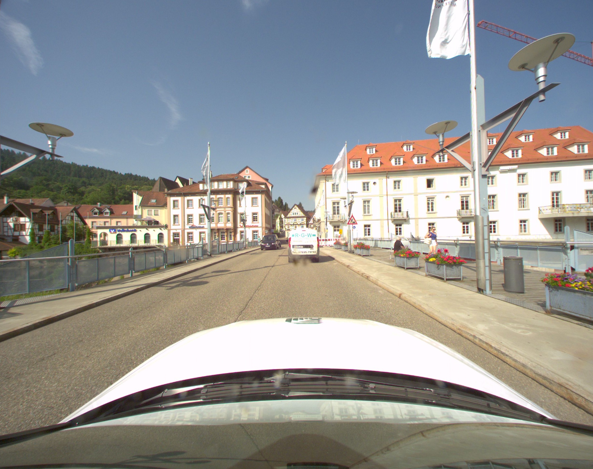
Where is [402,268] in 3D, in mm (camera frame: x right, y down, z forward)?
(4034, 1365, 8824)

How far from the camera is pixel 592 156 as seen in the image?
28611 millimetres

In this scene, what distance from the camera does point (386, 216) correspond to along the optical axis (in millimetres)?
32570

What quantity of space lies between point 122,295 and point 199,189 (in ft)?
139

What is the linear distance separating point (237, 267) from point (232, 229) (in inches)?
1317

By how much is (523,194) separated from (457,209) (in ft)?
28.3

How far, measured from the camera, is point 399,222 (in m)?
32.3

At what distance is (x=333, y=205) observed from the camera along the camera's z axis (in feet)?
111

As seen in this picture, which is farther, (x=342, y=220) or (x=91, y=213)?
(x=91, y=213)

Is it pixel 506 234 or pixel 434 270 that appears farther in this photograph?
pixel 506 234

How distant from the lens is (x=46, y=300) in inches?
213

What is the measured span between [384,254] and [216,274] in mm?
10259

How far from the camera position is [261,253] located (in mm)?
20295

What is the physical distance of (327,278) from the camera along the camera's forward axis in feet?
25.0

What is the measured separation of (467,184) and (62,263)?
131 feet

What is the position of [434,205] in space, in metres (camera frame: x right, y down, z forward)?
(19.29, -3.95, 32.10)

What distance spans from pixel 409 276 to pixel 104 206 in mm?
94147

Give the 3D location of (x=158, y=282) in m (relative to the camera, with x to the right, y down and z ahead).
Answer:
(-4.74, 1.62, 7.40)

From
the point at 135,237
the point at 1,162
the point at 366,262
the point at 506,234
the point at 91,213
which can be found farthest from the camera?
the point at 91,213

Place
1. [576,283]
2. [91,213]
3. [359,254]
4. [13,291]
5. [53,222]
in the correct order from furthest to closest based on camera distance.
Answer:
[91,213], [53,222], [359,254], [13,291], [576,283]

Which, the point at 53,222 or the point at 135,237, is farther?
the point at 53,222

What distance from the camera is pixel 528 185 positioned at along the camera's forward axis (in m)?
30.1

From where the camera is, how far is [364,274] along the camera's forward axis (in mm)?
7955
